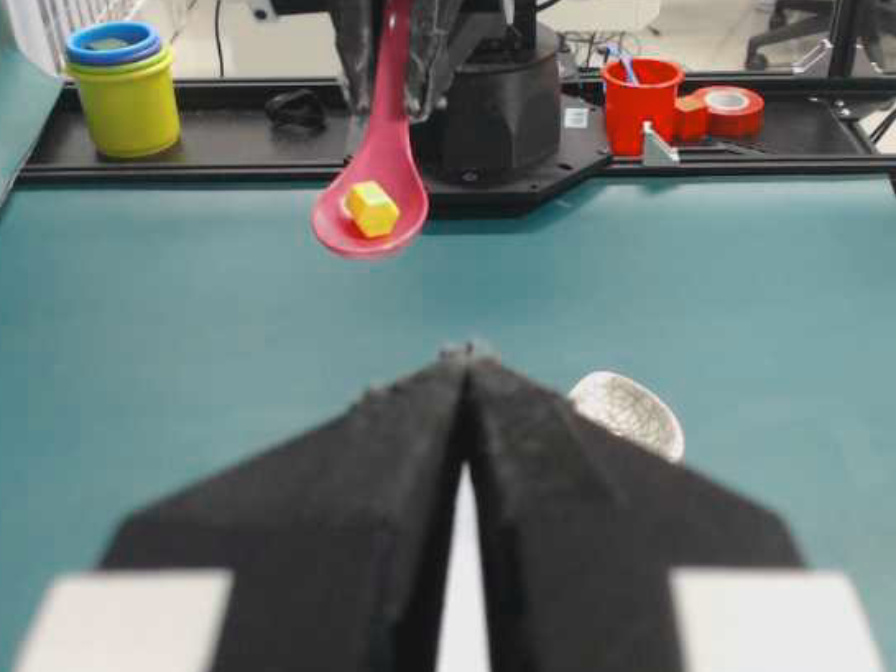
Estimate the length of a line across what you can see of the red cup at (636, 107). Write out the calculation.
Actual size ≈ 5.5 cm
Edges: (605, 107), (674, 107)
Apparent size = 674 − 605 = 69 px
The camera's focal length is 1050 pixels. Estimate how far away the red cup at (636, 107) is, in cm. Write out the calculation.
Distance from the camera = focal length × actual size / apparent size = 1050 × 5.5 / 69 = 83.7 cm
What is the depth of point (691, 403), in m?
0.586
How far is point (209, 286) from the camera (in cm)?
69.0
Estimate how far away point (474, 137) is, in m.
0.750
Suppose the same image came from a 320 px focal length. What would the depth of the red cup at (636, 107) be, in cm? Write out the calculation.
Distance from the camera = focal length × actual size / apparent size = 320 × 5.5 / 69 = 25.5 cm
